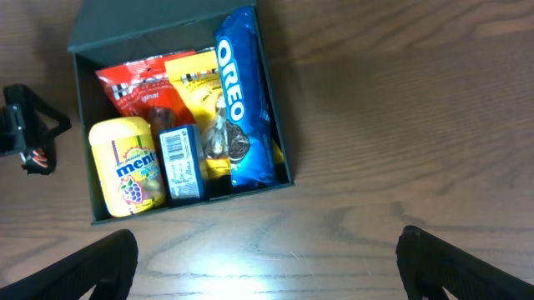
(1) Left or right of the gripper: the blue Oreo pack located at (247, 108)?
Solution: Left.
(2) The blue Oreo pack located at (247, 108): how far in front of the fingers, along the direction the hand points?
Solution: 16.8 centimeters.
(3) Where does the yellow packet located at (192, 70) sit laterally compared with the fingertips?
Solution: Left by 8.2 centimeters.
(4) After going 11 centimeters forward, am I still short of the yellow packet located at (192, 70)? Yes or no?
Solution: Yes.
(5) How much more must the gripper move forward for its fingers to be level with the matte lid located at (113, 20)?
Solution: 23.6 centimeters.
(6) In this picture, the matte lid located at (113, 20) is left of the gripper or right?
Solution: Left.
